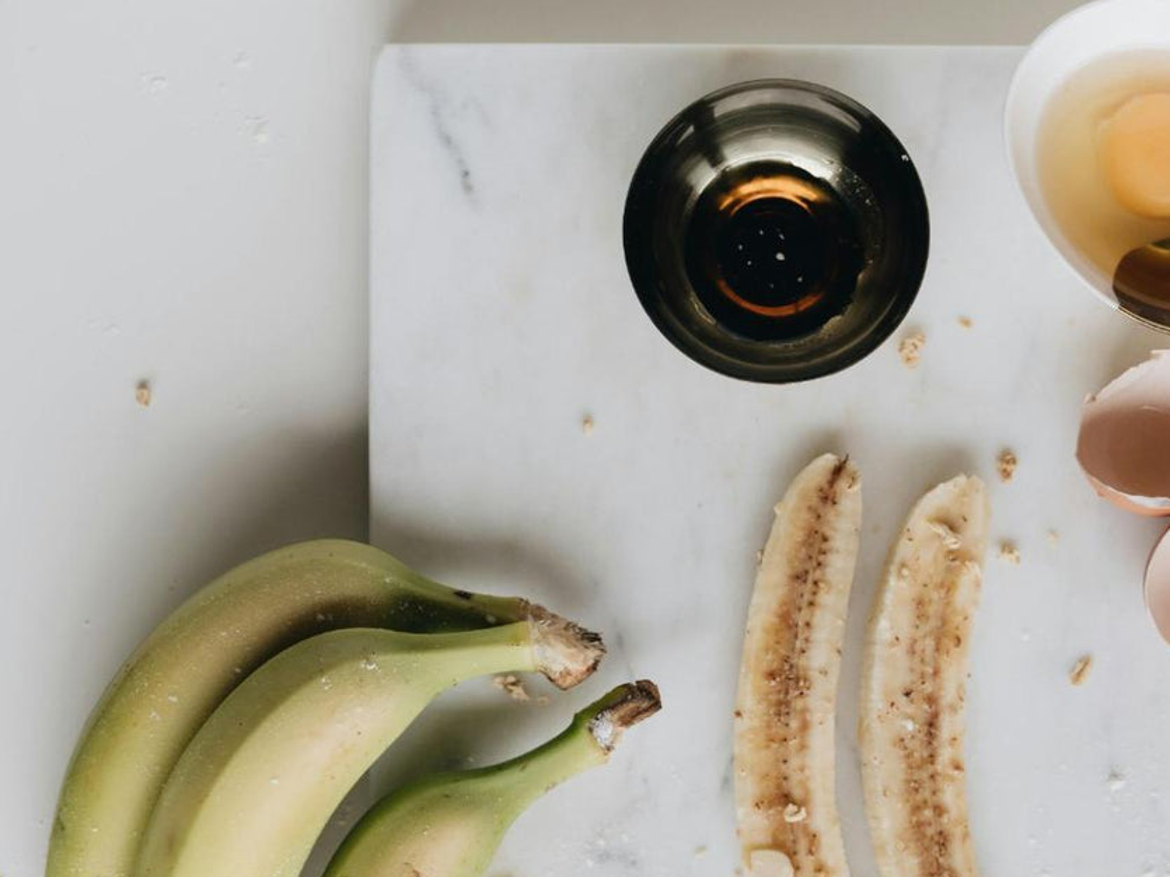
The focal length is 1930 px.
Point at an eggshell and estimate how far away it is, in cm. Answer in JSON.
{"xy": [1159, 436], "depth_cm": 51.5}
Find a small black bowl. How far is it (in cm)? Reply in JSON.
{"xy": [776, 230], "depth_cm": 50.9}
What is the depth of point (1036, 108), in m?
0.502
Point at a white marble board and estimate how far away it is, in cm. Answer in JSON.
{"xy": [648, 832], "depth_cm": 52.2}
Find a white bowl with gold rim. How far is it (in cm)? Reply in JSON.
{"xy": [1163, 149], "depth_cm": 50.6}
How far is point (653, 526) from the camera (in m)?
0.524
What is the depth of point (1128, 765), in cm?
52.4
